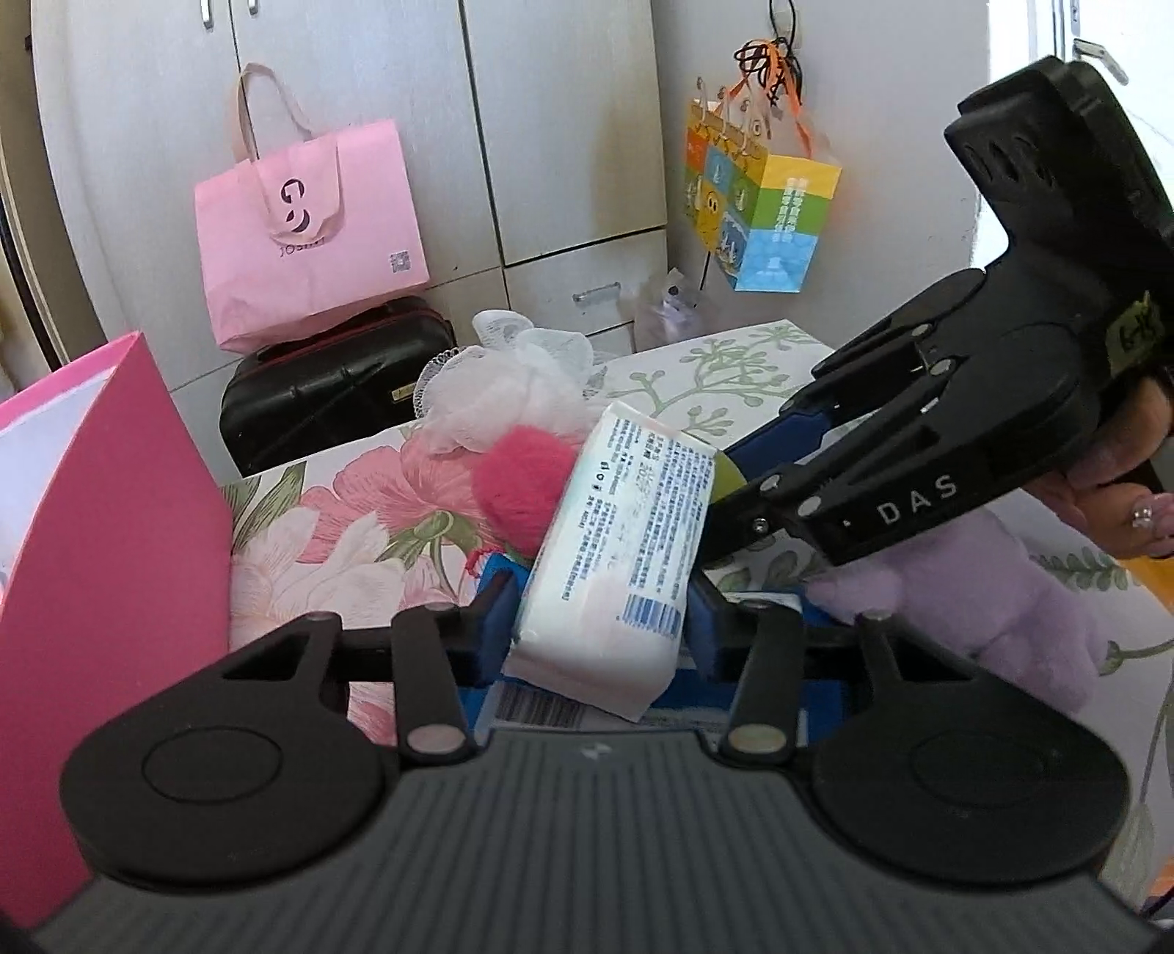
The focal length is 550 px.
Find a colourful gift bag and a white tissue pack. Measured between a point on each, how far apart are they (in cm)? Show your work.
Colourful gift bag: at (756, 203), depth ≈ 58.6 cm
White tissue pack: at (601, 617), depth ≈ 12.9 cm
Offset in the image plane ≈ 38.7 cm
Depth offset = 58.6 − 12.9 = 45.7 cm
Distance = √(offset in the image plane² + depth offset²) = √(38.7² + 45.7²) = 59.9 cm
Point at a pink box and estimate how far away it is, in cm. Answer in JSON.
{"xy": [132, 551], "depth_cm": 12.6}
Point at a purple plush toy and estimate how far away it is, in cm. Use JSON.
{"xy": [963, 581], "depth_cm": 13.8}
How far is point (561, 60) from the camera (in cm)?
74.1
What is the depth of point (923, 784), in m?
0.046
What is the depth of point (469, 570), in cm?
20.7
